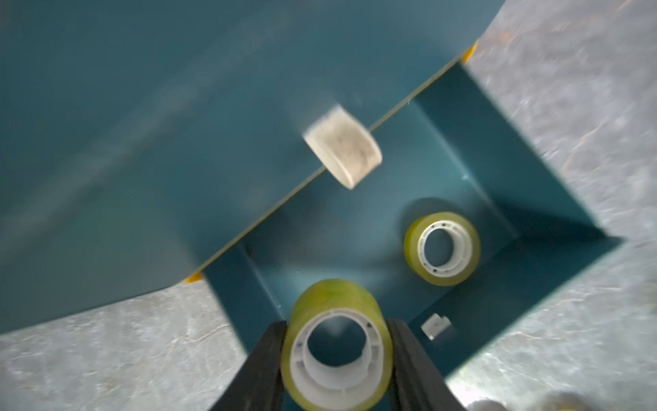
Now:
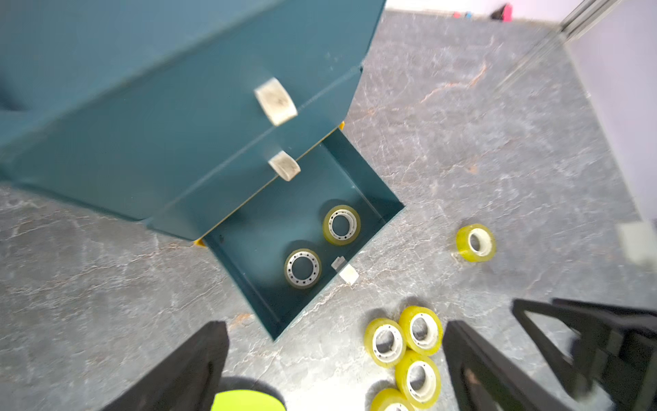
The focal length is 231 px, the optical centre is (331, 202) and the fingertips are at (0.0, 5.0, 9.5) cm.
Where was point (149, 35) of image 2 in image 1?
out of view
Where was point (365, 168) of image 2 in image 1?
[509, 144]
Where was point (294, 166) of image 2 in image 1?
[367, 149]
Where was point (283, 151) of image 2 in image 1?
[341, 107]
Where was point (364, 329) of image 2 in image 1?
out of view
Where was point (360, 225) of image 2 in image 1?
[478, 252]
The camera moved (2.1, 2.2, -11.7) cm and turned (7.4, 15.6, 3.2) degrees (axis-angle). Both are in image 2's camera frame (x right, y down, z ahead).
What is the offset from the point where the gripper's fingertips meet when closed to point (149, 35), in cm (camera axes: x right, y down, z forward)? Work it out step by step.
Same point in image 1: out of view, so can't triangulate
Estimated depth ≈ 7.8 cm
Right of the camera ≈ -6.2 cm
Down from the camera ≈ -5.3 cm
Offset = (right, down, depth) - fingertips = (-6.2, -5.3, 7.8) - (0.0, 5.0, 9.5) = (-6.2, -10.3, -1.7) cm
If I closed now, would that point be between the fingertips? no
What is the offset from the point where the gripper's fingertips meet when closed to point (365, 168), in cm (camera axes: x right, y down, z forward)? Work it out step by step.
Same point in image 1: (509, 144)
Lens distortion: small
Corrected for the turn = (509, 144) rotated by (-7.4, -15.6, -3.2) degrees = (420, 174)
Parallax in x = 420 - 365 = 55 px
Pixels from centre = 420 - 331 = 89 px
Depth = (focal length * move right - pixels from centre * move ahead) / parallax = (231 * 2.1 - 89 * (-11.7)) / 55 = (485.1 - (-1041.3)) / 55 = 1526.4 / 55 = 27.8 cm
Right of the camera ≈ 4.1 cm
Down from the camera ≈ -3.8 cm
Offset = (right, down, depth) - fingertips = (4.1, -3.8, 27.8) - (0.0, 5.0, 9.5) = (4.1, -8.8, 18.3) cm
If I closed now, would that point be between the fingertips? no
